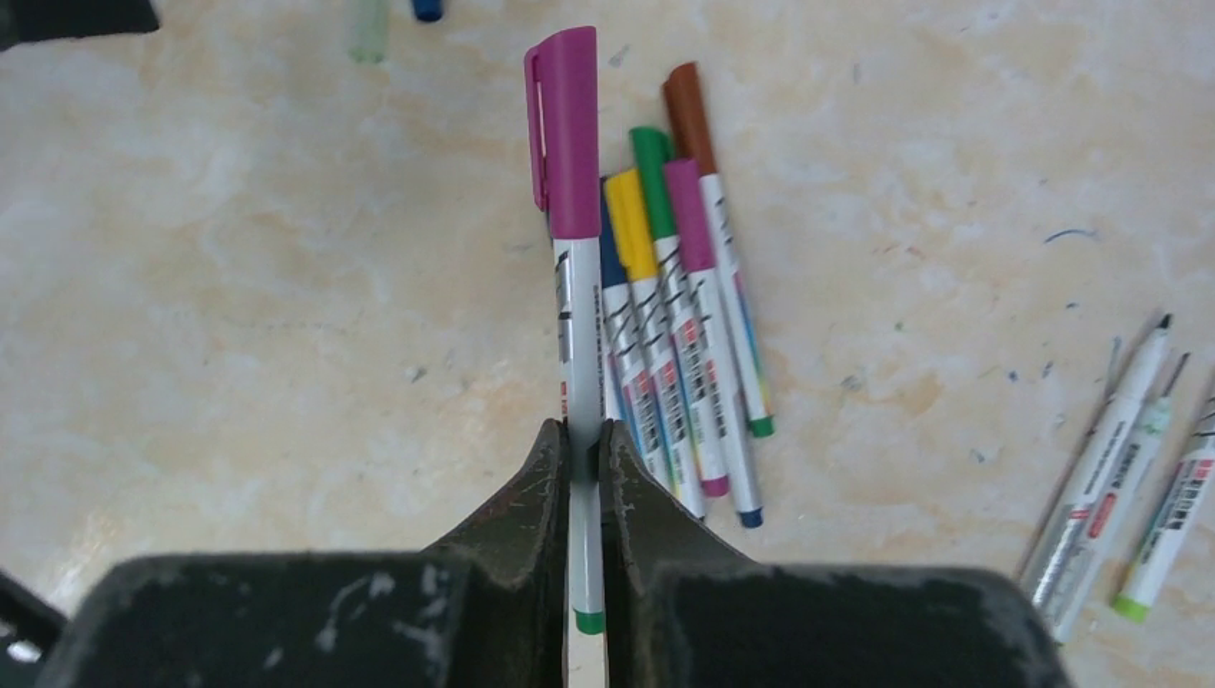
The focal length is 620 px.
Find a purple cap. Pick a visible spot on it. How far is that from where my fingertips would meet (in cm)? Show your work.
Where the fingertips would meet: pixel (591, 434), depth ≈ 14.9 cm
Purple cap: pixel (681, 171), depth ≈ 22.2 cm
Forward = object depth − fingertip depth = 22.2 − 14.9 = 7.3 cm
Right of the fingertips ≈ 3.0 cm
Down from the fingertips ≈ -8.4 cm
Distance = √(forward² + right² + down²) = √(7.3² + 3.0² + (-8.4)²) = 11.5 cm
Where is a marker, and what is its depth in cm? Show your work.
Pixel: (681, 89)
Opposite edges: (677, 68), (759, 436)
Size in the image = √((759 − 677)² + (436 − 68)²) = 377 px
Physical size ≈ 13.9 cm
Depth = focal length × physical size / size in the image = 620 × 13.9 / 377 = 22.9 cm
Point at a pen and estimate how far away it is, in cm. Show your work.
Pixel: (651, 144)
Opposite edges: (648, 128), (718, 494)
Size in the image = √((718 − 648)² + (494 − 128)²) = 373 px
Physical size ≈ 13.9 cm
Depth = focal length × physical size / size in the image = 620 × 13.9 / 373 = 23.1 cm
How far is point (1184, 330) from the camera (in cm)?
23.9
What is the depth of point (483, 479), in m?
0.244
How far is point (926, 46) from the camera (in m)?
0.234
